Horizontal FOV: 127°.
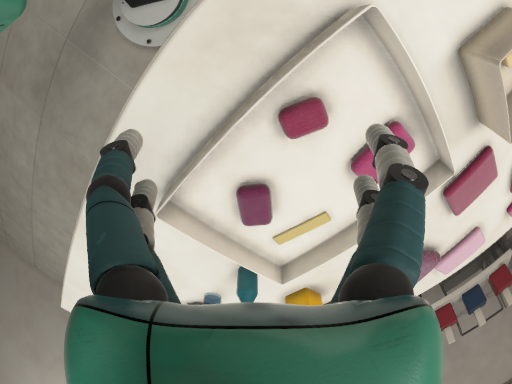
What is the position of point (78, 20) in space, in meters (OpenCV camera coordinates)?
(-0.928, -0.896, 0.704)

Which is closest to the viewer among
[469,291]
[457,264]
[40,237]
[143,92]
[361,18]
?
[361,18]

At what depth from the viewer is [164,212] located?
39.8cm

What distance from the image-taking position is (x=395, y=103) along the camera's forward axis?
0.306 m

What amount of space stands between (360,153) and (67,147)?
5.493 ft

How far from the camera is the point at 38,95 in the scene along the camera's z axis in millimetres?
916

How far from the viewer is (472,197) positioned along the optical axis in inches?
15.88

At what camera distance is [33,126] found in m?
1.039

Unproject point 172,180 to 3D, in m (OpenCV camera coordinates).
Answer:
(-0.153, -0.021, 0.404)

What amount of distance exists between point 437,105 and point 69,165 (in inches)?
75.04

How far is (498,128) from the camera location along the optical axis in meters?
0.246

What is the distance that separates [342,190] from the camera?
415 millimetres

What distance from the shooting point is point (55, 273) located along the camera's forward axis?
2.329m

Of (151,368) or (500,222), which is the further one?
(500,222)

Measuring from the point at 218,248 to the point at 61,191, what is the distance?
1778 mm

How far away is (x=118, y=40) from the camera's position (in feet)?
2.697

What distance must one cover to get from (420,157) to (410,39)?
0.735 ft

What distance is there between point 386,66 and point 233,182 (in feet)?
1.048

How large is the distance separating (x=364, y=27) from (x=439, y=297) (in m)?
3.684

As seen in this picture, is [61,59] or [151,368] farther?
[61,59]

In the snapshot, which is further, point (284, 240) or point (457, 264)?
point (457, 264)

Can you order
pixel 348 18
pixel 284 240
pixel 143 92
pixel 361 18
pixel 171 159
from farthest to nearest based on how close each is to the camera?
1. pixel 284 240
2. pixel 171 159
3. pixel 143 92
4. pixel 361 18
5. pixel 348 18

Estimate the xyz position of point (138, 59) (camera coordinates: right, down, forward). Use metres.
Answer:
(-0.577, -0.650, 0.899)
